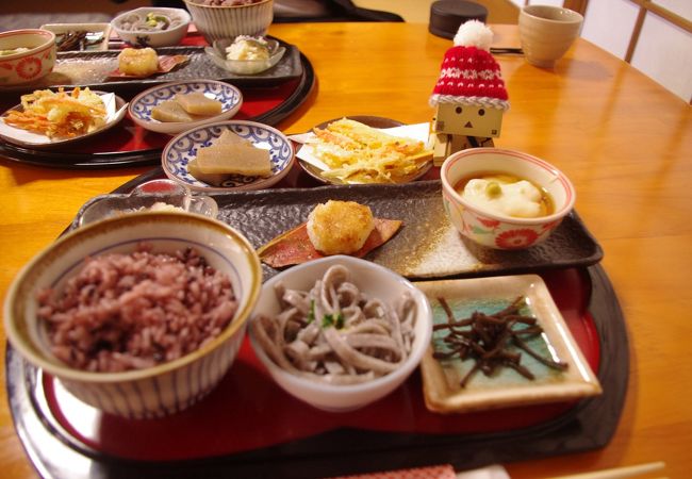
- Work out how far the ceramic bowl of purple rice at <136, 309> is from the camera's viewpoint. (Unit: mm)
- 297 mm or so.
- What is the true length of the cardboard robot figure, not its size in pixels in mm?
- Roughly 102 mm at its longest.
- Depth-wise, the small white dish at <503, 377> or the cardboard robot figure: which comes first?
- The small white dish.
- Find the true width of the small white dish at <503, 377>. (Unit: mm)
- About 83 mm, judging by the image.
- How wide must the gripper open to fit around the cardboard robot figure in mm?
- 53 mm or so.
